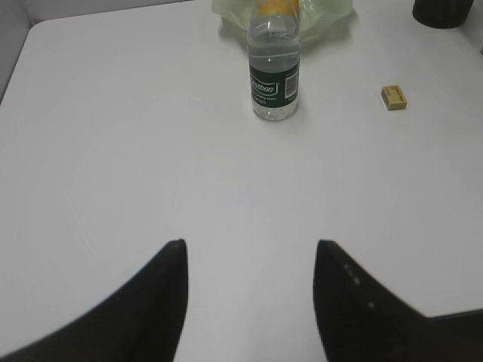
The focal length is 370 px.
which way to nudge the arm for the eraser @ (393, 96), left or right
right
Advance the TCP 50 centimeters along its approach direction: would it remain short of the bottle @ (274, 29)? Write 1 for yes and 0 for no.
0
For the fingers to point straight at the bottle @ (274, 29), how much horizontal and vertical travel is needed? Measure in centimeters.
right 2.8, up 7.0
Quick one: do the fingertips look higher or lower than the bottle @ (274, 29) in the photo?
lower
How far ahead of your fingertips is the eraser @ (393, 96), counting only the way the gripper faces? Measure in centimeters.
36.4
